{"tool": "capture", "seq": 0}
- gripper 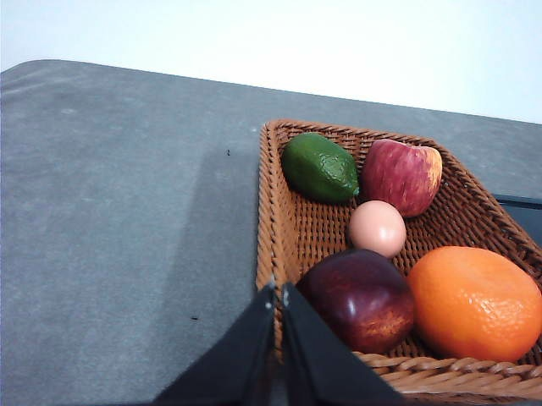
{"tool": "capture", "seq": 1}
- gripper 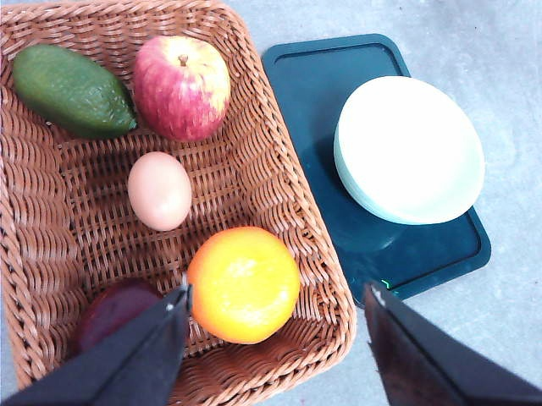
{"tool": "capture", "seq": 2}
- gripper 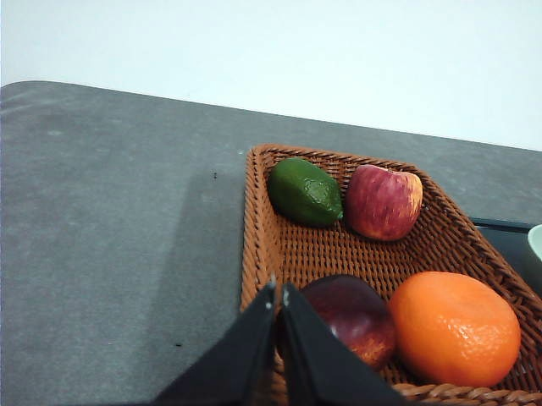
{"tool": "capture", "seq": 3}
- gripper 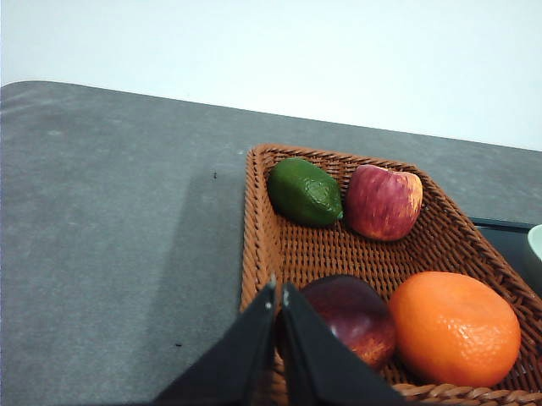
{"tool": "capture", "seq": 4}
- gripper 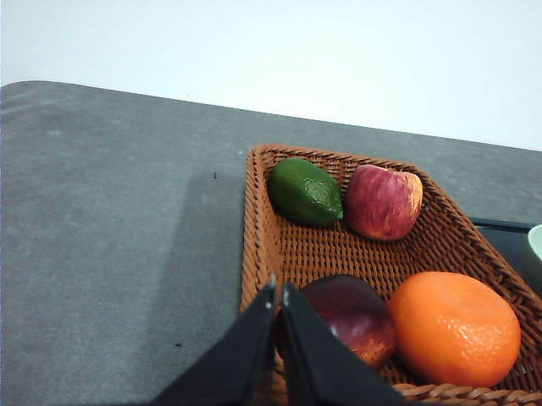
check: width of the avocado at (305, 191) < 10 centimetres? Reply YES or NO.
YES
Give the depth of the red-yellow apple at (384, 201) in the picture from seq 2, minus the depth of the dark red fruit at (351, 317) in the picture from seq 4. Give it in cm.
13.6 centimetres
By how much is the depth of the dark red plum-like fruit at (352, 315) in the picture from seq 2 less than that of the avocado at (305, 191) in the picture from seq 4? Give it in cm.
14.8 centimetres
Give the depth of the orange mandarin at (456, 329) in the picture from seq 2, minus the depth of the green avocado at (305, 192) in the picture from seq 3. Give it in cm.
-14.2 centimetres
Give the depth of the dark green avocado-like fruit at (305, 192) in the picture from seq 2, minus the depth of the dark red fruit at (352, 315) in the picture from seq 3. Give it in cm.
14.8 centimetres
